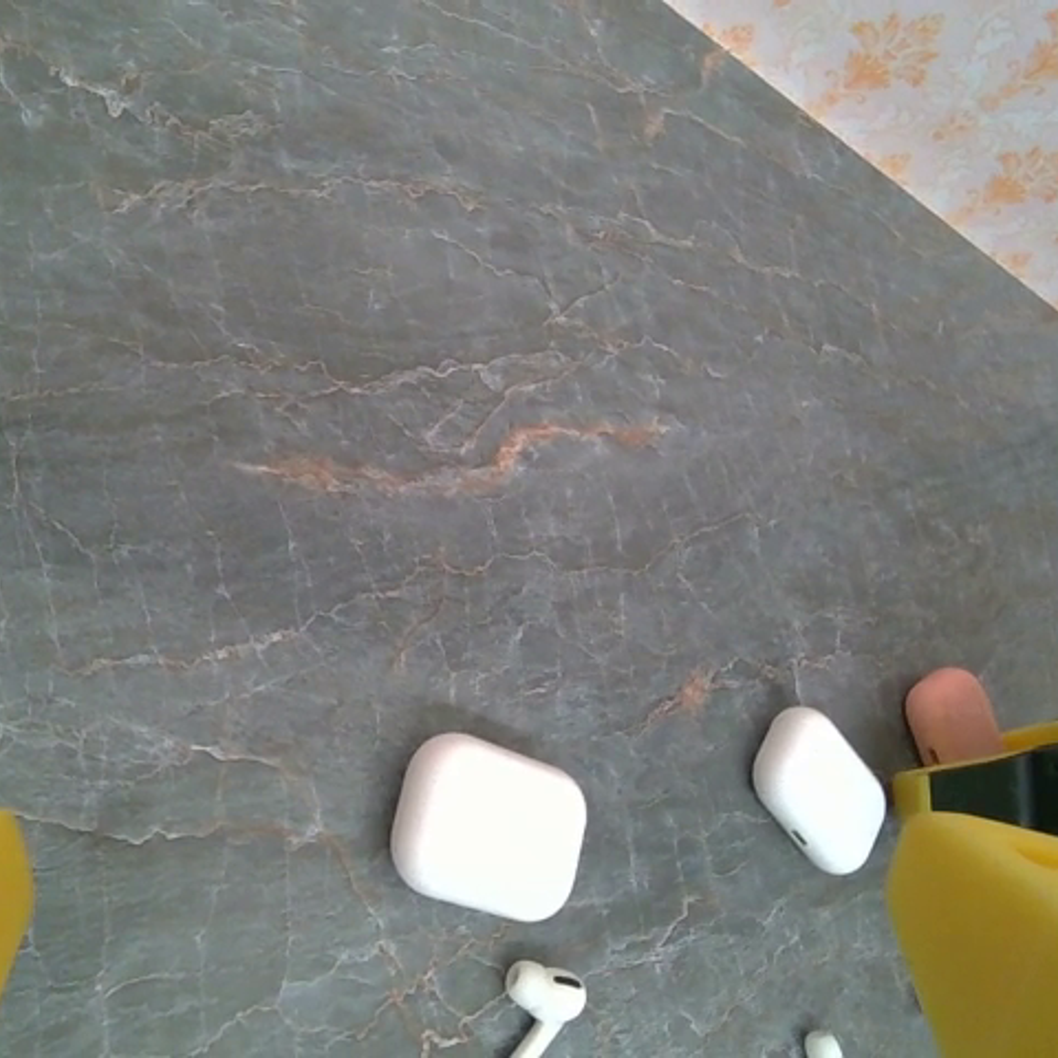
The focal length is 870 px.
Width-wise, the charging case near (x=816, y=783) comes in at 6 centimetres.
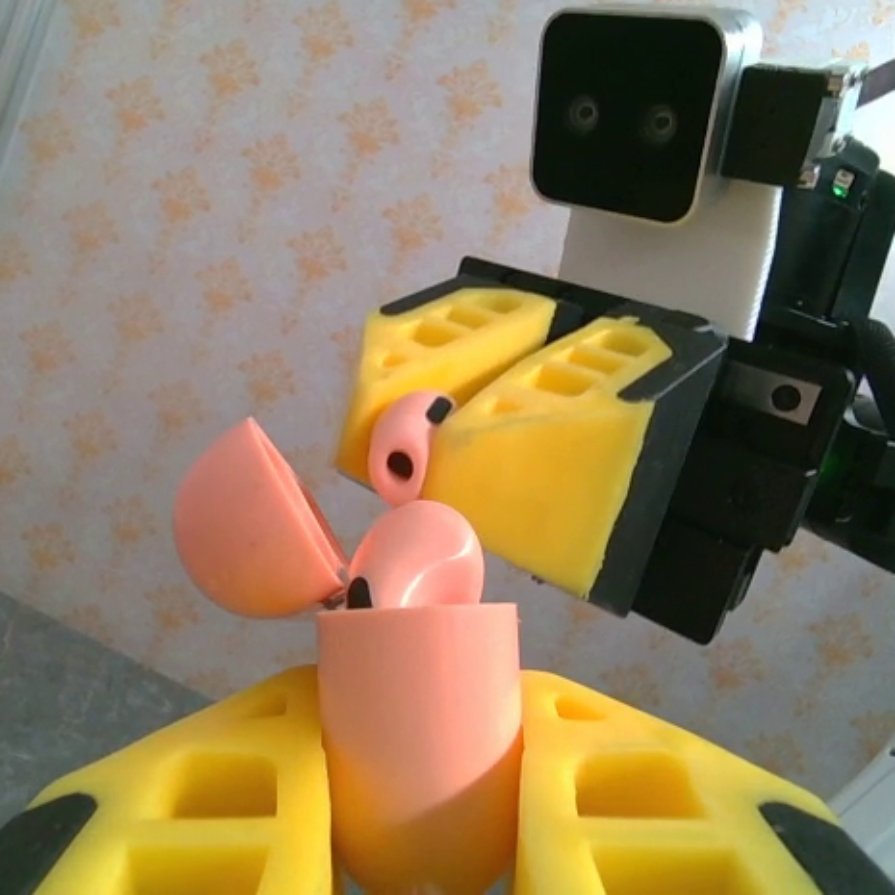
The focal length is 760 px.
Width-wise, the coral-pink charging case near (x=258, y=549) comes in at 2 centimetres.
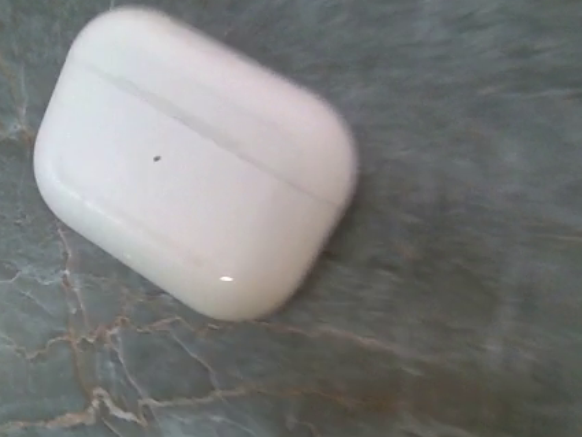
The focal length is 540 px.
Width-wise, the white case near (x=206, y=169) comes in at 6 centimetres.
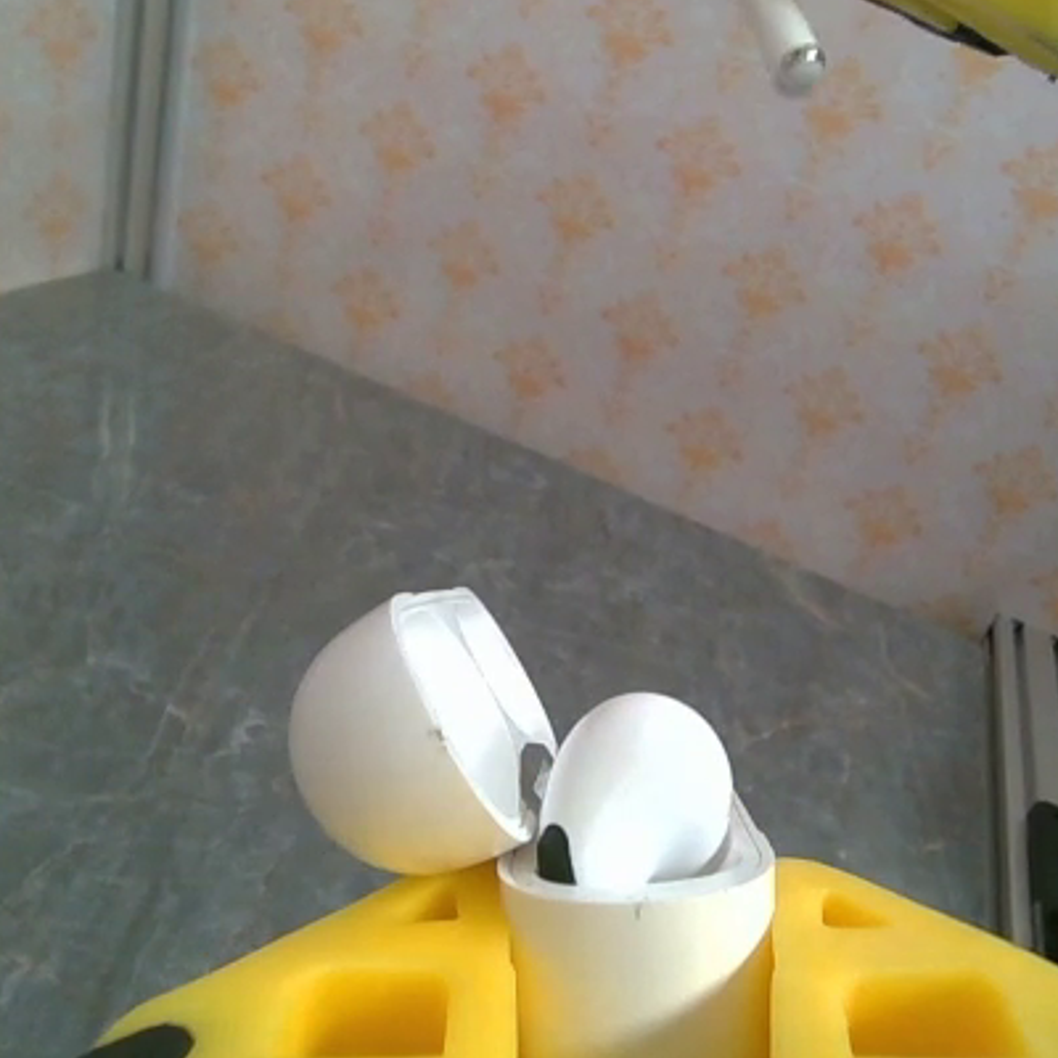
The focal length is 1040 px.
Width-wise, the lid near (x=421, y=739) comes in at 2 centimetres.
